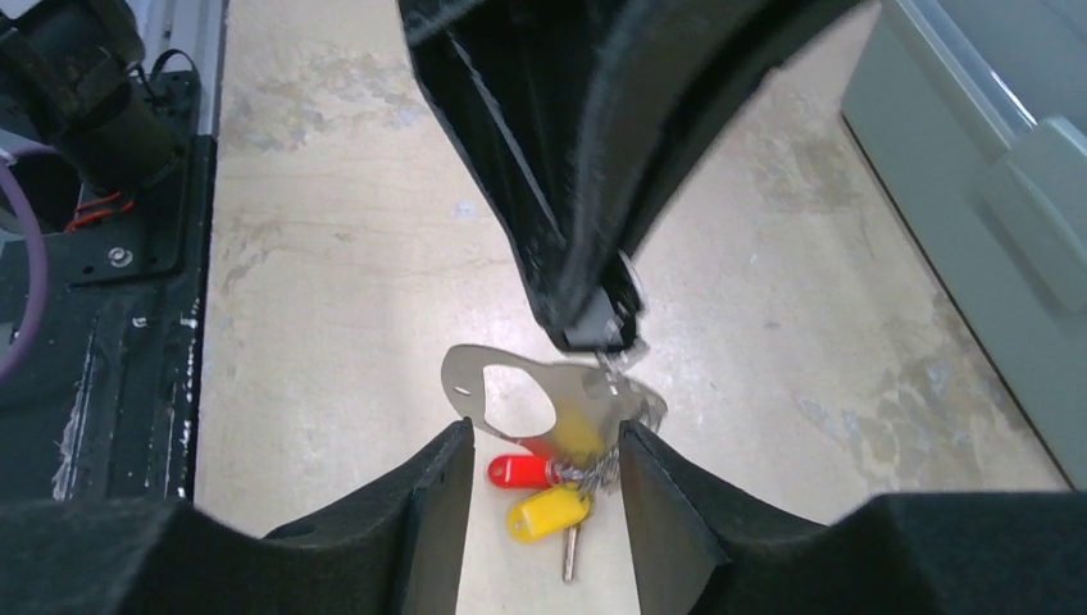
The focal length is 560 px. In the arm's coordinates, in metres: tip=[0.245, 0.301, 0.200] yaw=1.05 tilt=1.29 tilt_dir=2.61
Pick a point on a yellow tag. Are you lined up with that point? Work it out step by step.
Yellow tag: at (556, 509)
Spot straight below the gripper: (537, 509)
Gap right in the picture ≈ 0.010 m
Gap up in the picture ≈ 0.000 m
Picture right, in the arm's axes = (cos(yaw), sin(yaw)) = (cos(1.05), sin(1.05)) = (0.498, 0.867)
Picture up, in the arm's axes = (-sin(yaw), cos(yaw)) = (-0.867, 0.498)
Move = gap right × picture right + gap up × picture up = 0.010 × (0.498, 0.867) + 0.000 × (-0.867, 0.498) = (0.005, 0.009) m
New position = tip + move = (0.245, 0.301) + (0.005, 0.009) = (0.250, 0.310) m
Length of the move = √(0.005² + 0.009²) = 0.010 m
Lined up (within 0.02 m)? 0.010 < 0.02, so yes
